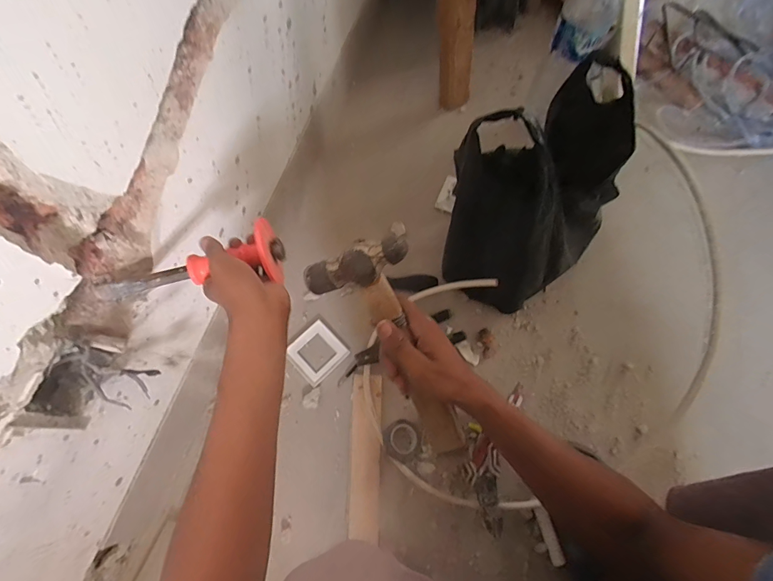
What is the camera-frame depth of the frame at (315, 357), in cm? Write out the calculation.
Opposite edges: (297, 370), (335, 334)
True size across the line of sight: about 9.5 cm
Size in pixels = sqrt((335 - 297)^2 + (370 - 334)^2) = 52 px
Focal length: about 380 px
Depth = focal length * true size / size in pixels = 380 * 9.5 / 52 = 69.4 cm
